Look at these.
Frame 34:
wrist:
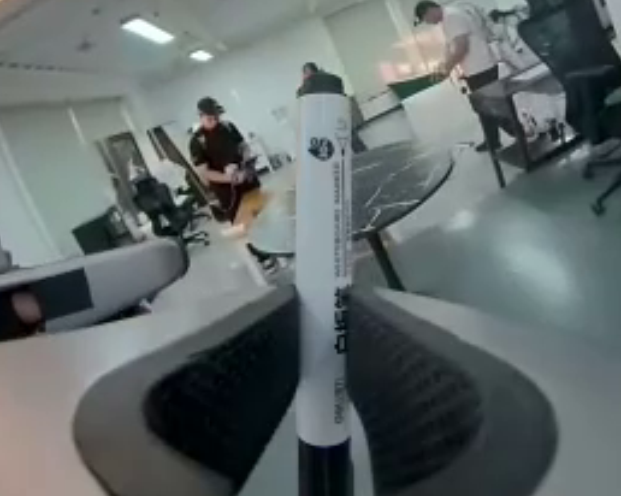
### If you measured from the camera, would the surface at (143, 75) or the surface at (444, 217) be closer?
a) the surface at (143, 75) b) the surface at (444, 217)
b

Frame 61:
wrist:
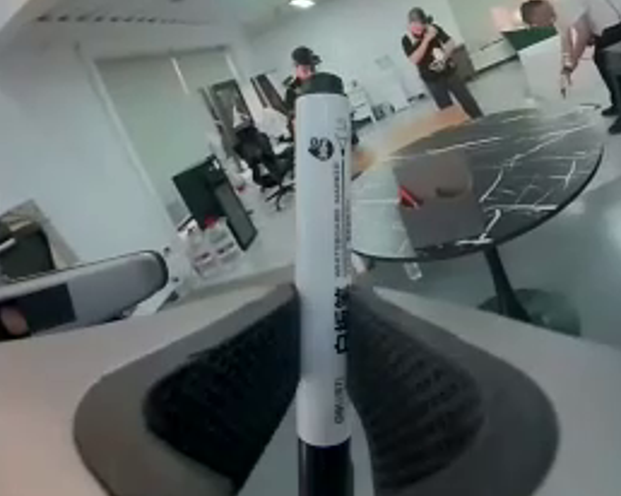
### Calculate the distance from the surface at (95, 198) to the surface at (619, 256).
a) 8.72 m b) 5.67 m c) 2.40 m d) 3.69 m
d

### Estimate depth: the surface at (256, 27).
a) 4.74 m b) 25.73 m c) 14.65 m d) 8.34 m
a

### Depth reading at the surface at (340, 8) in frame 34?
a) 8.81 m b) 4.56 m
b

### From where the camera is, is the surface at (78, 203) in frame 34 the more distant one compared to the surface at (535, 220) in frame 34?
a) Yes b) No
a

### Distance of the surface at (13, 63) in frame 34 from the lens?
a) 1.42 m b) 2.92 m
b

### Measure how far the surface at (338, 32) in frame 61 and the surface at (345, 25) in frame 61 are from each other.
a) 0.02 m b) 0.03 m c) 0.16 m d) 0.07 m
c

